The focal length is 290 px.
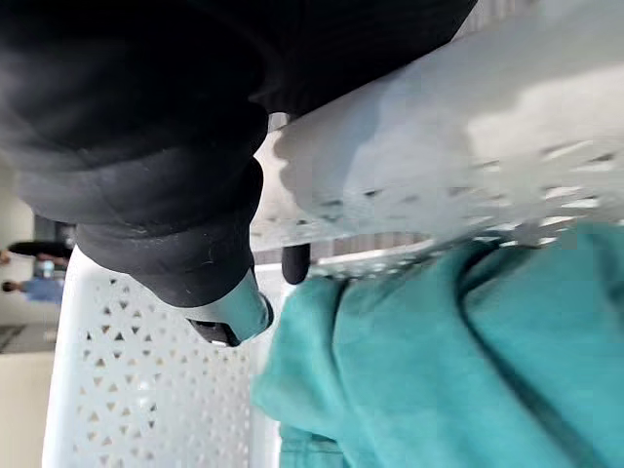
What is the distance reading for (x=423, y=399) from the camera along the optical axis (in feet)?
0.346

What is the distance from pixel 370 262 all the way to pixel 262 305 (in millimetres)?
89

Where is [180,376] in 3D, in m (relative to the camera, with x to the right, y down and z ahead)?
(-0.087, 0.093, 0.207)

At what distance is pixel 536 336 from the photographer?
95 mm

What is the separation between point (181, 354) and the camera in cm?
20.8

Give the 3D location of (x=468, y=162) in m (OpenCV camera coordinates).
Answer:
(0.046, -0.023, 0.082)

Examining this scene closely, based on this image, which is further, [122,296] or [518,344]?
[122,296]

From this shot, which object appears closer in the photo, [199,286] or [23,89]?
[23,89]

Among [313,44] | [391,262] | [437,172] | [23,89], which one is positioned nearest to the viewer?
[23,89]

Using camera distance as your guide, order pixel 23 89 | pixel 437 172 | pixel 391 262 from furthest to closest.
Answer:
pixel 391 262 → pixel 437 172 → pixel 23 89

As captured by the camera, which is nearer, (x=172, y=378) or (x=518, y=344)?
(x=518, y=344)

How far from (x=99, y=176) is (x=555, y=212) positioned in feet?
0.425

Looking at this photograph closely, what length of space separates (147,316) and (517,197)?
8.22 inches

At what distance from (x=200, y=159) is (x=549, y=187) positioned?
0.325ft

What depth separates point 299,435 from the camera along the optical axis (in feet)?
0.554

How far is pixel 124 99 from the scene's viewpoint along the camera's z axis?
0.035 meters

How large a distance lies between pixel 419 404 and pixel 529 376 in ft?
0.119

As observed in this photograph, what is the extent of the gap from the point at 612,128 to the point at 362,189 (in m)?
0.058

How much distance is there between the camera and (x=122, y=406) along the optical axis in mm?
180

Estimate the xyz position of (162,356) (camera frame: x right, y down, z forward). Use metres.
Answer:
(-0.095, 0.075, 0.199)

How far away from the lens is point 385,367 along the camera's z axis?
122 millimetres

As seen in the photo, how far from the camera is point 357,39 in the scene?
0.202 feet

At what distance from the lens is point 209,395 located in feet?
0.732
